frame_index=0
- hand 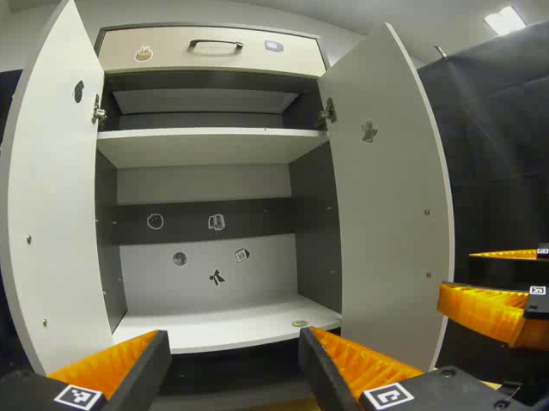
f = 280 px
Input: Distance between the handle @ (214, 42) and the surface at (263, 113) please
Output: 338 mm
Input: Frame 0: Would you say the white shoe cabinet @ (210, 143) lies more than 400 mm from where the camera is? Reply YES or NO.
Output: YES
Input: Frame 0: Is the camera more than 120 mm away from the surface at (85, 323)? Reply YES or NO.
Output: YES
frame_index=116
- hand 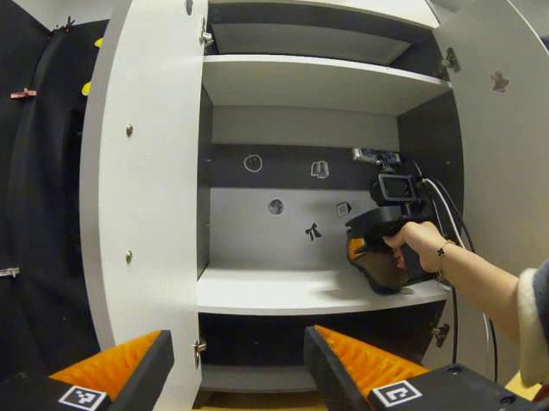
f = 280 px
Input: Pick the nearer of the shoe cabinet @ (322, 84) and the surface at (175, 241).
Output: the surface at (175, 241)
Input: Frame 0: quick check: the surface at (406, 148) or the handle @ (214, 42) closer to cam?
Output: the surface at (406, 148)
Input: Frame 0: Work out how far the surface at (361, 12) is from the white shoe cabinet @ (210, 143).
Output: 2310 mm
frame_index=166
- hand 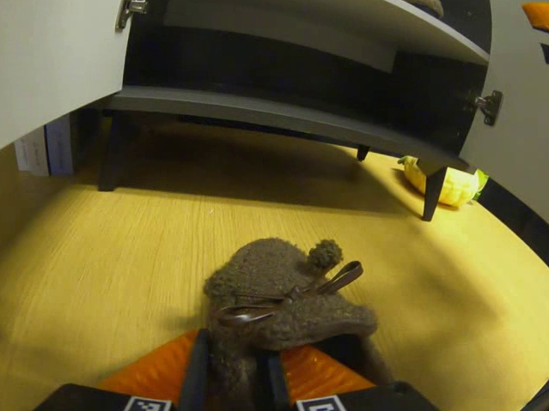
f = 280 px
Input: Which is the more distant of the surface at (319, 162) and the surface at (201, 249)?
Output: the surface at (319, 162)
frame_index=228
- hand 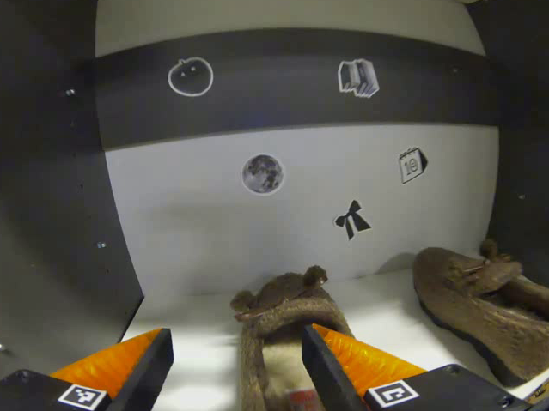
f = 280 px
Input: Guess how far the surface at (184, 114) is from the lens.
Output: 240 mm
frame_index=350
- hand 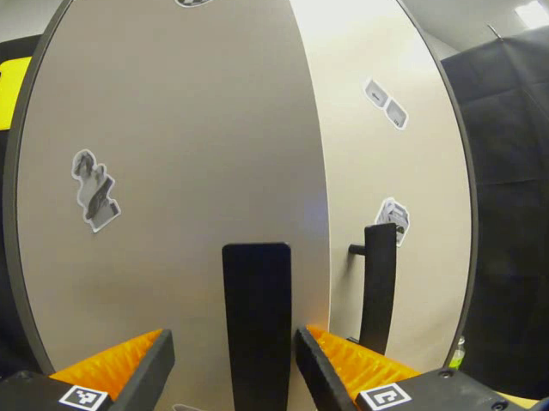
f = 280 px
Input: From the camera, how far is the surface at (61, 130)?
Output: 161 mm
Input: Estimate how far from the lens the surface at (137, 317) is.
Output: 154 mm
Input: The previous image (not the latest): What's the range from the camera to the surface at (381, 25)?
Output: 222 mm
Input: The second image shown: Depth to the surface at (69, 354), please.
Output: 705 mm
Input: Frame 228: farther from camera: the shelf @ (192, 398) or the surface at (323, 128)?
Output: the surface at (323, 128)
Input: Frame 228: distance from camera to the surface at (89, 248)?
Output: 203 mm
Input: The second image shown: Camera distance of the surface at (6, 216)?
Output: 583 mm
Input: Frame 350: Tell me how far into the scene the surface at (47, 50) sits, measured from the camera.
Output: 167 mm
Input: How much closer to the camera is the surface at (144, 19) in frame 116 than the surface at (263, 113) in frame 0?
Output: 654 mm
